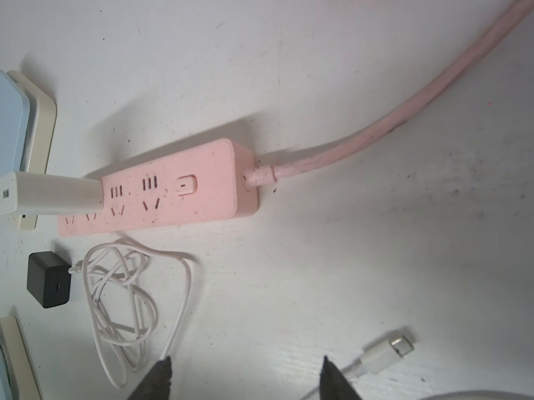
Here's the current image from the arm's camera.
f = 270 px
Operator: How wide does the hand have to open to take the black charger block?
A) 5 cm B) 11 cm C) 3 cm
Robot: A
